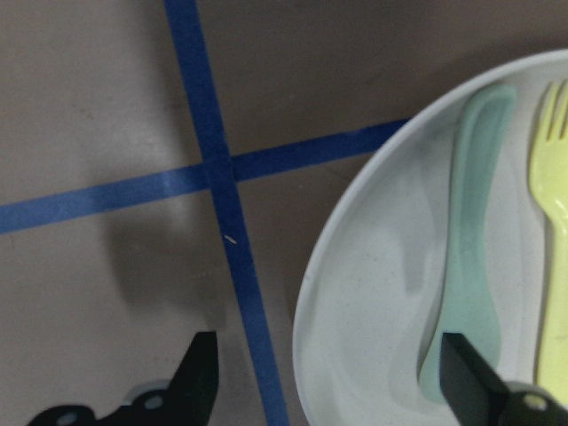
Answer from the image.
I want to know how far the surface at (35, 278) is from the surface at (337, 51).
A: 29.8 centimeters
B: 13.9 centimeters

B

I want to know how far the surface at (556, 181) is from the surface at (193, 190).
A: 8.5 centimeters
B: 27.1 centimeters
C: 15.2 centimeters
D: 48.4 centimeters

C

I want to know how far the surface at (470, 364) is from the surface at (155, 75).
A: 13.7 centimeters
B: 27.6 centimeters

A

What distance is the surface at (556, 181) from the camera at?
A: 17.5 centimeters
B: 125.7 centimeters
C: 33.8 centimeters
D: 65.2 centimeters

A

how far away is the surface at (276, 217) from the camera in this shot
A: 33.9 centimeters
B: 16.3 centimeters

B

